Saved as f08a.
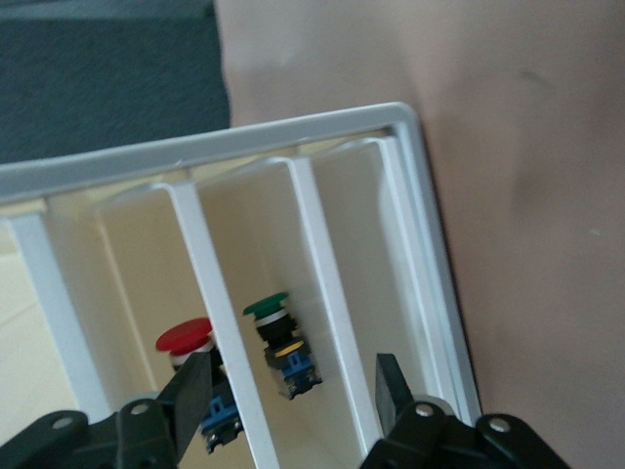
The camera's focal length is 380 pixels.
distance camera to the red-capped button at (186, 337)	24.4 centimeters
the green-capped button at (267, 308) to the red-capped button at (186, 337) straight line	7.4 centimeters
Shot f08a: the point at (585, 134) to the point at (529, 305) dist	9.6 centimeters
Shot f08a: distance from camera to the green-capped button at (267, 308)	30.2 centimeters
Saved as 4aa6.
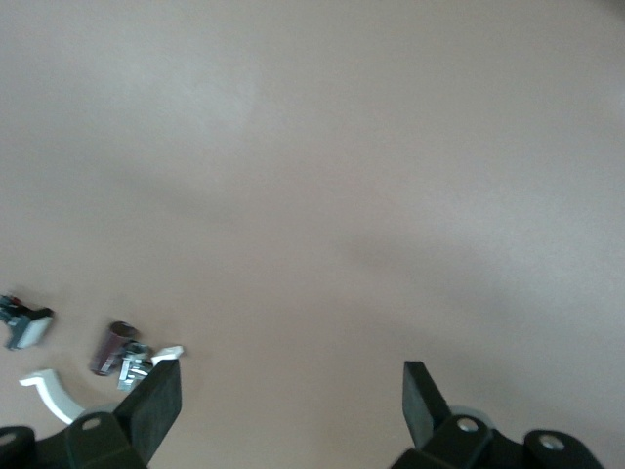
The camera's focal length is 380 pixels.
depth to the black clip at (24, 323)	44.0 centimeters
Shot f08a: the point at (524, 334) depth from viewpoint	22.0 centimeters
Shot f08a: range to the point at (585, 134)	16.5 centimeters
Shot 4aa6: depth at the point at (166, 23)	40.6 centimeters
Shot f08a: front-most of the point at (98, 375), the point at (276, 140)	the point at (98, 375)
